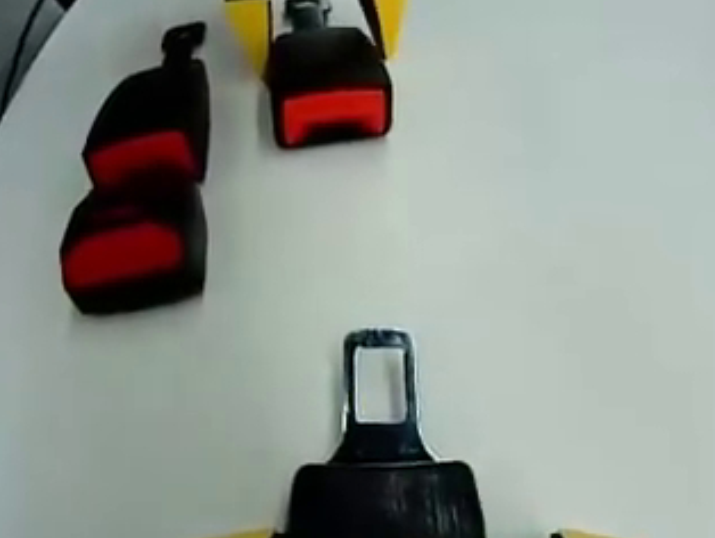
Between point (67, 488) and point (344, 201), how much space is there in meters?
0.150

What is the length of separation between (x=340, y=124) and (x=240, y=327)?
0.317 feet

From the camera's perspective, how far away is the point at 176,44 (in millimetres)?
265

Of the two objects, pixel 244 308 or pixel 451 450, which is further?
pixel 244 308

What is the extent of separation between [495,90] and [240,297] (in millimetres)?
178

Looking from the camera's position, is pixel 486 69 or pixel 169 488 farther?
pixel 486 69

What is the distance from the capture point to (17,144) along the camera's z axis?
233mm

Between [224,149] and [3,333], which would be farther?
[224,149]

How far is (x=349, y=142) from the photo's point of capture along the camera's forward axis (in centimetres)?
21.6

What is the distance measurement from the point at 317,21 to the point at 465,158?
129 mm

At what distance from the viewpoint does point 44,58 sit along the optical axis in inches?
11.68

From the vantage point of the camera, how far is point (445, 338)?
6.31 inches

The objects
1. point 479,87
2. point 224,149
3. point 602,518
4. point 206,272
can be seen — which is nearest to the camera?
point 602,518

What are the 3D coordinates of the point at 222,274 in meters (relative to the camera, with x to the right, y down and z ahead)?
(-0.050, 0.001, 0.175)

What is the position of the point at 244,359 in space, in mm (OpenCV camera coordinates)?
(-38, 29, 156)

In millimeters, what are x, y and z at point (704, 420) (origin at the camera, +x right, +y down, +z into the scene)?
(130, 53, 141)

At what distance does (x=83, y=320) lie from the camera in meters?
0.164

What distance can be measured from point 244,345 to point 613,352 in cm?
13.2

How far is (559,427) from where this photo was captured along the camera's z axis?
0.142m

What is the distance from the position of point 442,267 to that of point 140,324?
11.3 centimetres

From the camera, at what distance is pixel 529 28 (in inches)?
11.80

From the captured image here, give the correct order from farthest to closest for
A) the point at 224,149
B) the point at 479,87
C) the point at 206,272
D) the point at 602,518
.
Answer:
the point at 479,87 → the point at 224,149 → the point at 206,272 → the point at 602,518

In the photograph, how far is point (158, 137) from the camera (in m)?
0.173
